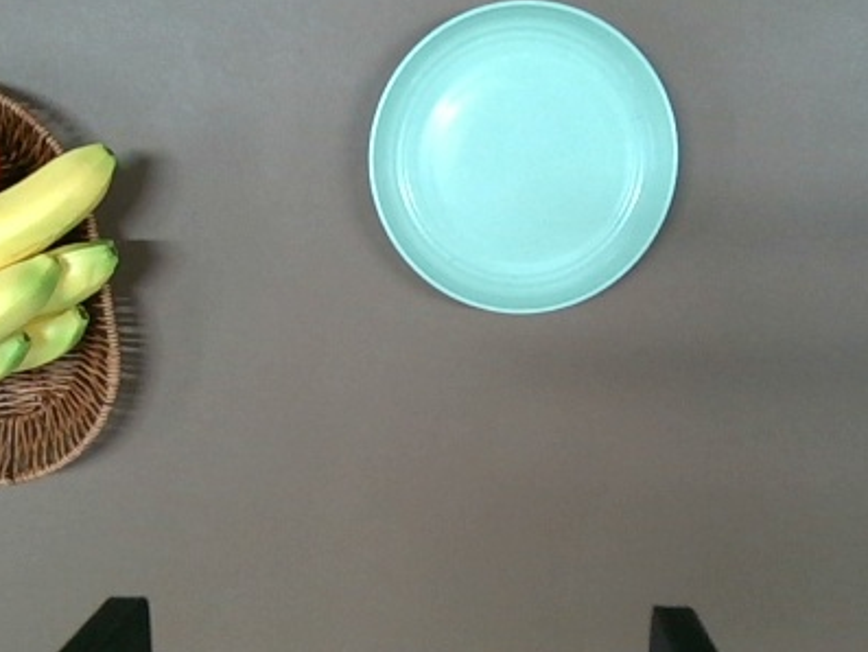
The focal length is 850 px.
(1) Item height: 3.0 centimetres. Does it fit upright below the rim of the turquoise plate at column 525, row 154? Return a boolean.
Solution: False
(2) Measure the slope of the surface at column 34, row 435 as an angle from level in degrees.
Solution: 29 degrees
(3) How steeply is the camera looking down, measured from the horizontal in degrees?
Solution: 76 degrees
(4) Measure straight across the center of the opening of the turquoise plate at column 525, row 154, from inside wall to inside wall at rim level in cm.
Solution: 18.6 centimetres
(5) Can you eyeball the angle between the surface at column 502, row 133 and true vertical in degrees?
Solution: 90 degrees
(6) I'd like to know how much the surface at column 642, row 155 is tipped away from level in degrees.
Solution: 26 degrees
